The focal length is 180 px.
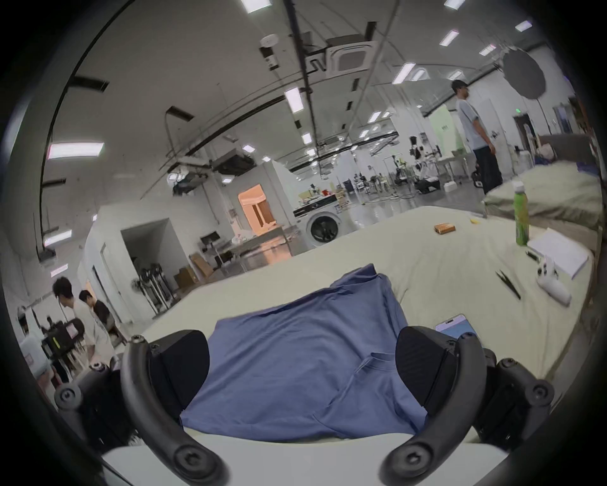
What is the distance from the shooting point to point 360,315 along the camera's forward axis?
0.40m

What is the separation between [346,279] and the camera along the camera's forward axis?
539mm

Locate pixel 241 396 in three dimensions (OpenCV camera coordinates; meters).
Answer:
(-0.135, 0.334, 0.283)

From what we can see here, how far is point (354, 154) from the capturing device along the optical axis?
7.71 m

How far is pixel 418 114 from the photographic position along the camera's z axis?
4.82 meters

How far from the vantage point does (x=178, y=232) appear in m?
5.02

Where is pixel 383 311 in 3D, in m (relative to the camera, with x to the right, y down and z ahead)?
(0.182, 0.154, 0.365)

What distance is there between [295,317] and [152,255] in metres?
7.37

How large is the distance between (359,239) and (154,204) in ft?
20.22

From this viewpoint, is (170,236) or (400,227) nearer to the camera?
(400,227)

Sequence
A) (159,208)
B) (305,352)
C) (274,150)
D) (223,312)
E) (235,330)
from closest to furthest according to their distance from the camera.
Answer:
(305,352), (235,330), (223,312), (159,208), (274,150)

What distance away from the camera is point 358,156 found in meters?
7.70

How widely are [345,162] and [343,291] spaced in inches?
338.34

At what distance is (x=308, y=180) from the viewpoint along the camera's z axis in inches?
331.43

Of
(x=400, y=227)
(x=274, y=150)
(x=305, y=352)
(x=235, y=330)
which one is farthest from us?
(x=274, y=150)

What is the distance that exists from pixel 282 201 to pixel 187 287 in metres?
4.77

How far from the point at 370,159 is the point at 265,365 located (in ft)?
29.77

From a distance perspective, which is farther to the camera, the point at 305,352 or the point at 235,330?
the point at 235,330

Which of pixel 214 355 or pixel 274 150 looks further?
pixel 274 150

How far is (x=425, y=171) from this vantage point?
3850 millimetres

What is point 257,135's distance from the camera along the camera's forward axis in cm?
780.9

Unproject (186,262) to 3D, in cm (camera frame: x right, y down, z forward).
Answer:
(-386.0, 61.6, 509.0)

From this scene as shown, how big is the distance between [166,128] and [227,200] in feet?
12.73
